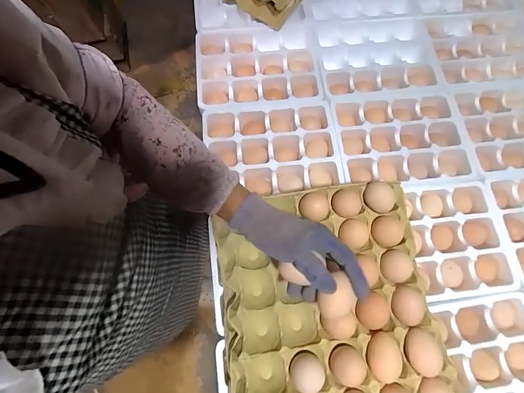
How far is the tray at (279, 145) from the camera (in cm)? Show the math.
Edge pixels: (208, 145), (334, 137)
Physical span ≈ 23.7 cm
Apparent span = sqrt((334 - 208)^2 + (145 - 137)^2) = 126 px
Focal length ≈ 320 px
Depth = focal length * physical span / apparent span = 320 * 23.7 / 126 = 60.2 cm
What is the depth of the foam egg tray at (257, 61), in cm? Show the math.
Edge pixels: (196, 74), (313, 60)
Physical span ≈ 24.2 cm
Apparent span = sqrt((313 - 196)^2 + (74 - 60)^2) = 118 px
Depth = focal length * physical span / apparent span = 320 * 24.2 / 118 = 65.6 cm
